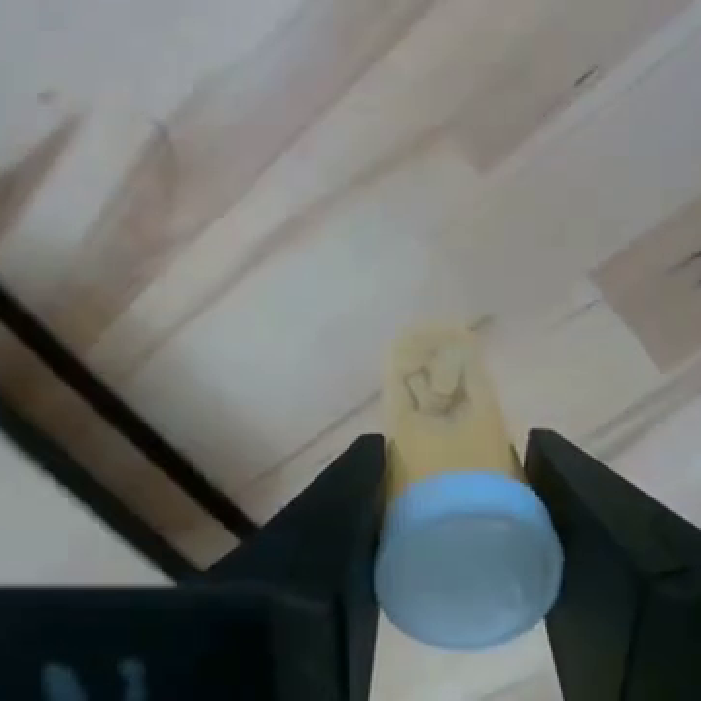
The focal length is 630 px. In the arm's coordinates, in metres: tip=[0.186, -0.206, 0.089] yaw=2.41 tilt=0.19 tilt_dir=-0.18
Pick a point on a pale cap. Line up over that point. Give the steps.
Pale cap: at (468, 557)
Spot straight below the gripper: (445, 458)
Offset right in the picture ≈ 0.005 m
Offset up in the picture ≈ 0.007 m (measured in the arm's xy plane; from this camera angle, the point appears below the landing spot)
Picture right, in the arm's axes = (cos(yaw), sin(yaw)) = (cos(2.41), sin(2.41)) = (-0.744, 0.668)
Picture up, in the arm's axes = (-sin(yaw), cos(yaw)) = (-0.668, -0.744)
Move = offset right × picture right + offset up × picture up = 0.005 × (-0.744, 0.668) + 0.007 × (-0.668, -0.744) = (-0.008, -0.002) m
Goal = tip + move = (0.186, -0.206) + (-0.008, -0.002) = (0.178, -0.208) m
Distance to move = √((-0.008)² + (-0.002)²) = 0.008 m
Lined up to begin with (within 0.02 m)? 0.008 < 0.02, so yes
